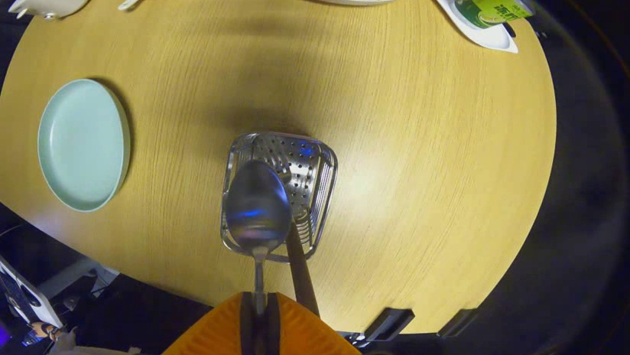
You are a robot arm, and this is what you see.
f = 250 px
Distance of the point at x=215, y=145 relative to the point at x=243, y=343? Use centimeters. Somewhere around 23.2 cm.
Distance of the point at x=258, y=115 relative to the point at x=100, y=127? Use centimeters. Somewhere around 21.3 cm.
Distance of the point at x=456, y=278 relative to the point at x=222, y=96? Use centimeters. Somewhere around 44.0 cm.
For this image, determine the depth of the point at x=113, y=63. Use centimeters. 22.0 cm or so.
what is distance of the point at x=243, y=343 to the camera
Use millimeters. Estimated at 74 mm.
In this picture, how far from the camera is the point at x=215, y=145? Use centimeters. Its depth is about 25.8 cm.
